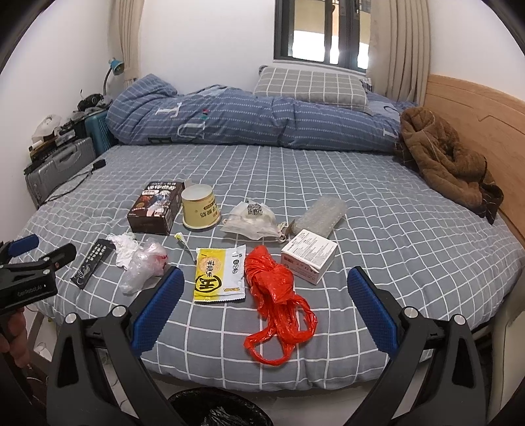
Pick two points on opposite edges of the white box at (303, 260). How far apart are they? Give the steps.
Actual span ≈ 7.9 cm
Edge pixels: (296, 276), (317, 234)
Span in pixels = √((317 - 296)² + (276 - 234)²) = 47 px
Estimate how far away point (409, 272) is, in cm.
30.8
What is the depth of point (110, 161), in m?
0.759
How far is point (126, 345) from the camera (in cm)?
4.5
